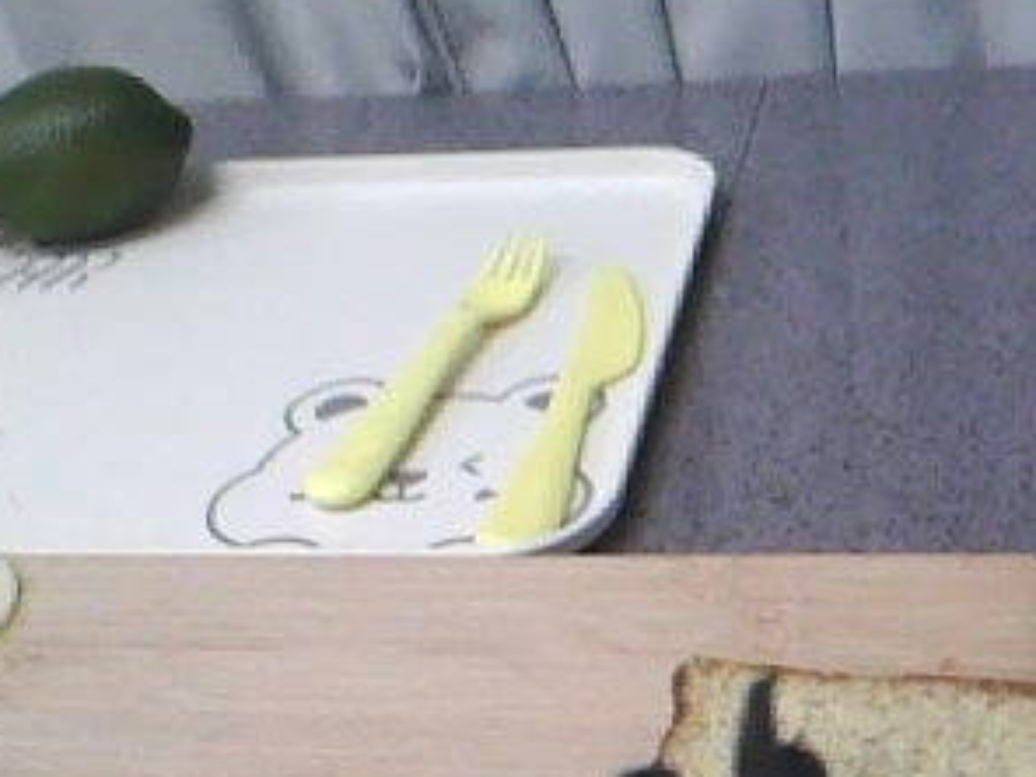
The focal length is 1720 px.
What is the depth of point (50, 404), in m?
0.576
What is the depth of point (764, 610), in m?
0.426
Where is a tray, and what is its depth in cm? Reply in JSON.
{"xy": [131, 393], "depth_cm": 57.5}
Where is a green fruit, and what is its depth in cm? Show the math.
Position in the image: (78, 155)
Endpoints: (49, 244), (96, 69)
Apparent size = √((96 - 49)² + (244 - 69)²) = 181 px
Physical size ≈ 7.0 cm
Distance from the camera = focal length × physical size / apparent size = 1720 × 7.0 / 181 = 66.5 cm
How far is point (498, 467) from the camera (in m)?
0.515
